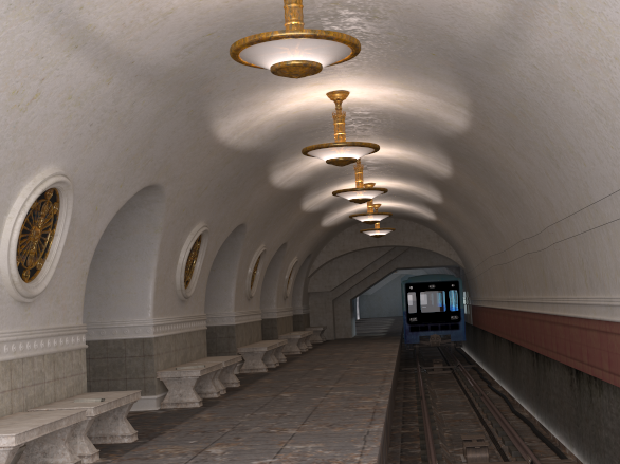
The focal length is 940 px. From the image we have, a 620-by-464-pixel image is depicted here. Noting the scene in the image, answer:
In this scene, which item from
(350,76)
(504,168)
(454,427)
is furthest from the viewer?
(454,427)

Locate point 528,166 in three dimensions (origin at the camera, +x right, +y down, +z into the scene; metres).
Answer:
(2.69, -0.81, 11.45)

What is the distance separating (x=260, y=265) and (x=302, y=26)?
13951 mm

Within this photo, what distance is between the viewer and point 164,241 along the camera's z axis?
1286 cm

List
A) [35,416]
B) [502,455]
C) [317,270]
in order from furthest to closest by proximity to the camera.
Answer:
[317,270] > [502,455] > [35,416]

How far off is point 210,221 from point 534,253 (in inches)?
202

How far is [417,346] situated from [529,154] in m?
23.8

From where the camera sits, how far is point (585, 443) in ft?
40.0

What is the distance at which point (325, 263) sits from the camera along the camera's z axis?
31619mm

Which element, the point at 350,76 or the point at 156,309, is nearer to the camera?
the point at 350,76

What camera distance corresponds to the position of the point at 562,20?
21.9 ft

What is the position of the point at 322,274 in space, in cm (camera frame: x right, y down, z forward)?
(42, 145, 3212)

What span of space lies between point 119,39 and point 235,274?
37.0 ft

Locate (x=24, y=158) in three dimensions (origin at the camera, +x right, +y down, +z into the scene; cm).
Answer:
(-234, -61, 782)

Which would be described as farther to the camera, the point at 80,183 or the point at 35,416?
the point at 80,183

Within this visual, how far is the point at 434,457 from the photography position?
488 inches

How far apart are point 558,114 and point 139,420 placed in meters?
6.31

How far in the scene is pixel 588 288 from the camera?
1079cm

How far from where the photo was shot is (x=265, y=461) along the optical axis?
8021 millimetres

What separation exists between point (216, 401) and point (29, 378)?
16.7ft

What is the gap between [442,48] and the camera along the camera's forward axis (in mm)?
9186

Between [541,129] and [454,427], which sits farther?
[454,427]

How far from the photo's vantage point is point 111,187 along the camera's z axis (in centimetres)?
1004
